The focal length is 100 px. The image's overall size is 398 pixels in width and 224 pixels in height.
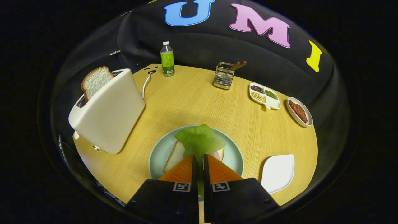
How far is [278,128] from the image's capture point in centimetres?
30.0

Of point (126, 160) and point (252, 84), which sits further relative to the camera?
point (252, 84)

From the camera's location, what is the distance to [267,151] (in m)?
0.240

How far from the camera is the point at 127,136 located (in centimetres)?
23.1

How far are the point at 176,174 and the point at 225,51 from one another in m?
0.645

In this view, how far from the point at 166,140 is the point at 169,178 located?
0.491 feet

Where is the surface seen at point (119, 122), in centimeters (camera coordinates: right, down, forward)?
(-20.8, 1.8, 19.4)

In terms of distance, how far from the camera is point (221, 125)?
296mm

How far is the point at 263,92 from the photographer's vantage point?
421mm

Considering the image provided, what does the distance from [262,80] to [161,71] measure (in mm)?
635

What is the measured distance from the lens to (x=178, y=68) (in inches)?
22.34

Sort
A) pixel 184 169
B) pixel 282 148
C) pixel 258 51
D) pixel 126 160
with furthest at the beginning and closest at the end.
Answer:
pixel 258 51, pixel 282 148, pixel 126 160, pixel 184 169

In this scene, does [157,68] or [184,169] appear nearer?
[184,169]

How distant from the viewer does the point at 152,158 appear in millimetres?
184

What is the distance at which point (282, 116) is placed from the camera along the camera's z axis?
344 mm

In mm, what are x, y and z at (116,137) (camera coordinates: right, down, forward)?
(-216, 62, 188)

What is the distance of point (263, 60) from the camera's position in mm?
425

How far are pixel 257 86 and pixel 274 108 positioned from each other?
6.98 inches

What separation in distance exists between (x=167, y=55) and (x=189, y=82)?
191mm

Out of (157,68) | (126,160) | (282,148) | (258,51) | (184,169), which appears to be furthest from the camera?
(157,68)

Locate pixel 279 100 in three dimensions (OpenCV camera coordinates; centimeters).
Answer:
(37.0, -8.6, 38.2)

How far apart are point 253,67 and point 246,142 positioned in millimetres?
512

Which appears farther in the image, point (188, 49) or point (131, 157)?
point (188, 49)
